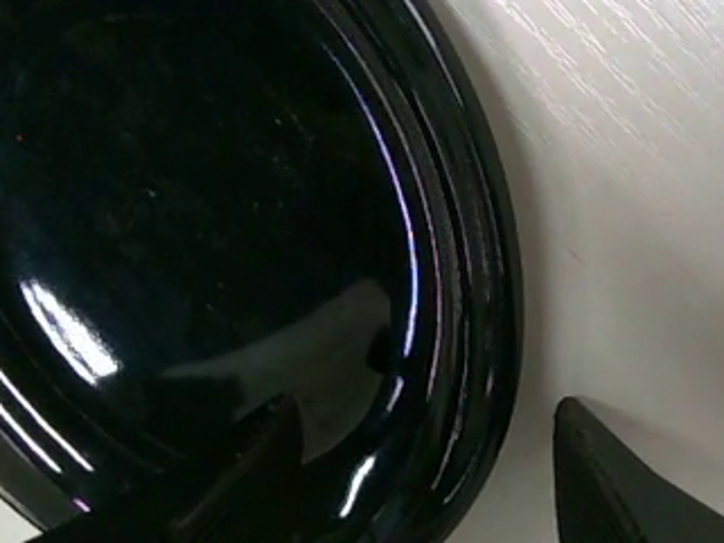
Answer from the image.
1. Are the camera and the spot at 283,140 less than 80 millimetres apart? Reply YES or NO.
NO.
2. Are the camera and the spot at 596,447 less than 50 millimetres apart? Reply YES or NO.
NO.
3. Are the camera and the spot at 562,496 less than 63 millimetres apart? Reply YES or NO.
NO.
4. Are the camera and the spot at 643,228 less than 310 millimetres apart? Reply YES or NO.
YES.
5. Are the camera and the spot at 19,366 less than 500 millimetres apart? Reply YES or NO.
YES.
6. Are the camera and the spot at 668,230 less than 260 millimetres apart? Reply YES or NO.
YES.
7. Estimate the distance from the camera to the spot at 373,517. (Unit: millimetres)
161 millimetres.
